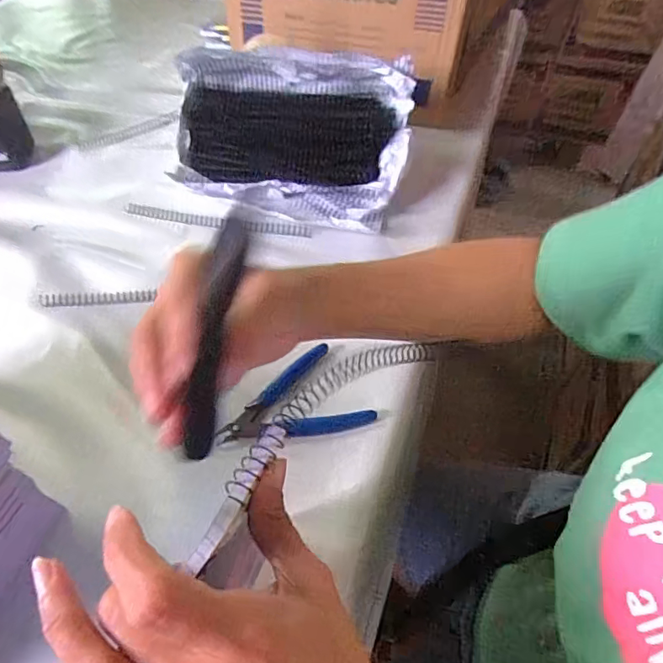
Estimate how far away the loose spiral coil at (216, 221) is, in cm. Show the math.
Edge pixels: (125, 211), (311, 230)
Actual span ~ 22.0 cm
Apparent span = sqrt((311 - 125)**2 + (230 - 211)**2) = 187 px
Focal length ~ 480 px
Depth = focal length * actual span / apparent span = 480 * 22.0 / 187 = 56.5 cm
